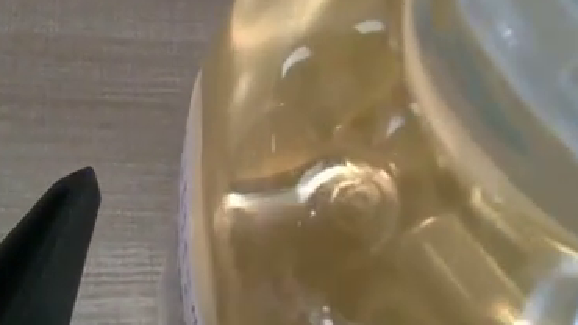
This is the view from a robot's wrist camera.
The estimated depth of the surface at (325, 97) from the camera is 22.6 cm.
The surface at (178, 111) and the surface at (32, 169) are 6.5 cm apart.
Of the surface at (32, 169) and the surface at (19, 308), the one in front from the camera's view is the surface at (19, 308).
For the surface at (367, 22) versus the surface at (570, 221), the deeper object is the surface at (367, 22).
